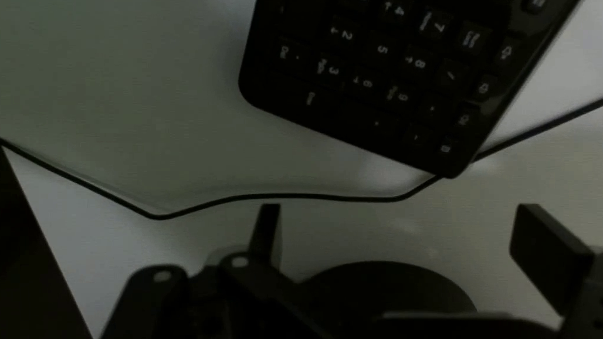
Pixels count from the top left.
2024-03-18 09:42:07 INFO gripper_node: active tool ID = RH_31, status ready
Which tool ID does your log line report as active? RH_31
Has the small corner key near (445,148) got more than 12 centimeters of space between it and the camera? Yep.
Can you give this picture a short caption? Keyboard and cable on a pale surface
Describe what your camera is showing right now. In dim light, part of a black keyboard with a number pad lies on a pale surface crossed by a thin black cable, with dark gripper parts along the bottom edge.
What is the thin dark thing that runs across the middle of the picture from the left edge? A black cable
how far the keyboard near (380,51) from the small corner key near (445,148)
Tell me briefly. Going straight from the keyboard near (380,51) to the small corner key near (445,148) covers 6.6 centimeters.
